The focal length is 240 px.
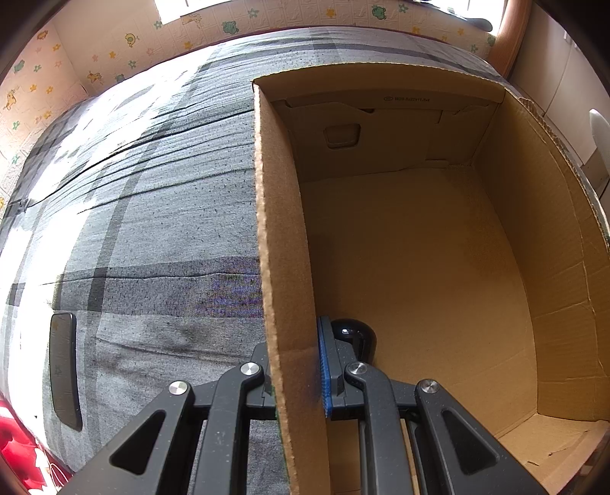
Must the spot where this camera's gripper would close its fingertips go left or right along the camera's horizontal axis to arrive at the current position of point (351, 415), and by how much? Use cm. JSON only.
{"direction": "right", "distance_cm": 1.8}

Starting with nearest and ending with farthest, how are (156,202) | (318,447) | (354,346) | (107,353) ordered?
(318,447)
(354,346)
(107,353)
(156,202)

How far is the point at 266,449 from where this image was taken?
129 millimetres

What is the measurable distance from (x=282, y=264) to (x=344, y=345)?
0.047 metres

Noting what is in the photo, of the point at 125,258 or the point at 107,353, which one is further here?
the point at 125,258

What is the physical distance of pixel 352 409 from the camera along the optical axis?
0.215 ft

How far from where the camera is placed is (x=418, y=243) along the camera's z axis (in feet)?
0.589

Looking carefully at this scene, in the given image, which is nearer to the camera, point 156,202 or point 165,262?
point 165,262

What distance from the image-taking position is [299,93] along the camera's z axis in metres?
0.125

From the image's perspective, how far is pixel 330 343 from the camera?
96 millimetres

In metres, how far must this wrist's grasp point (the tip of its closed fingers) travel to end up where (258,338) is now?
0.051

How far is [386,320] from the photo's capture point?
16.2cm

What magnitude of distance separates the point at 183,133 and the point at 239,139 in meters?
0.119

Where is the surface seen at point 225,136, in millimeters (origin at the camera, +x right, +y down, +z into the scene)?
(-100, -169, 271)

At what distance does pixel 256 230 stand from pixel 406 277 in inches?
5.19

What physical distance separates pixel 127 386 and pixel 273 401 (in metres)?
0.187

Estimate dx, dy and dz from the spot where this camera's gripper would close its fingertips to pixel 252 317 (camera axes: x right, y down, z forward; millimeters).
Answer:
(-37, 6, 42)

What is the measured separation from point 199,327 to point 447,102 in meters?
0.273

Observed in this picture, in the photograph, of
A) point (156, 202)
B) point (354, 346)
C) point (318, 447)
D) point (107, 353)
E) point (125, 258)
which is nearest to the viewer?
point (318, 447)

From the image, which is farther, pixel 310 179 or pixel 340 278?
pixel 310 179

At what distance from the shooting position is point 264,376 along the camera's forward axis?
3.08 inches

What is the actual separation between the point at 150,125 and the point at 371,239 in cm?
45.1

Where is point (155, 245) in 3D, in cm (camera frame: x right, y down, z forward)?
(-15.1, -1.9, 21.1)

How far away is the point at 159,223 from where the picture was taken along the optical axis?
22.3cm

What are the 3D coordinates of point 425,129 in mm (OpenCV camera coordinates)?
(108, -116, 158)

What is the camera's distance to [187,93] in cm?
36.2

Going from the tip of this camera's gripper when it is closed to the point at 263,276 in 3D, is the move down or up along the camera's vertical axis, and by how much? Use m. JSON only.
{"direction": "up", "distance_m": 0.031}
